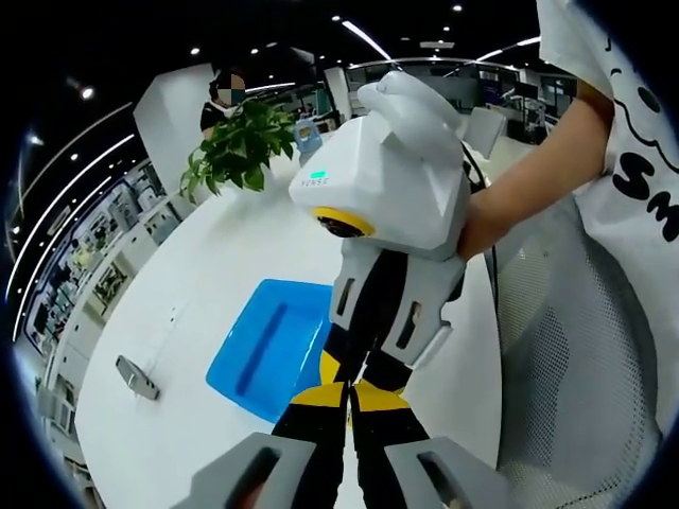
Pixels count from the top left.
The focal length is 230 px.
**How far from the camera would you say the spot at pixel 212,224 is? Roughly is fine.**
0.67 m.

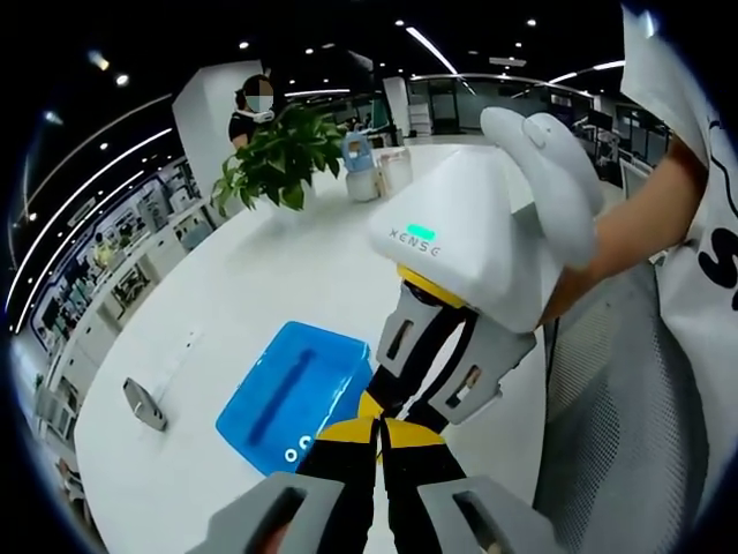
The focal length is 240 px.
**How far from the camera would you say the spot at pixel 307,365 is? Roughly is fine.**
0.30 m.

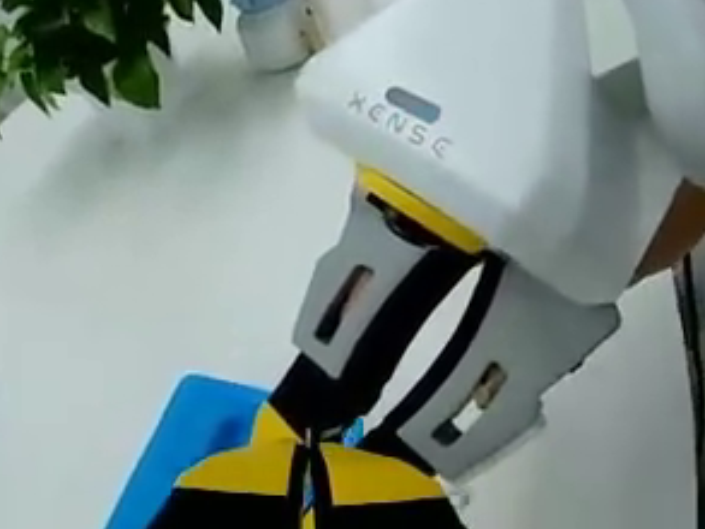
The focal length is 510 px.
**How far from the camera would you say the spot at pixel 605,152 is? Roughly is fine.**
0.07 m.

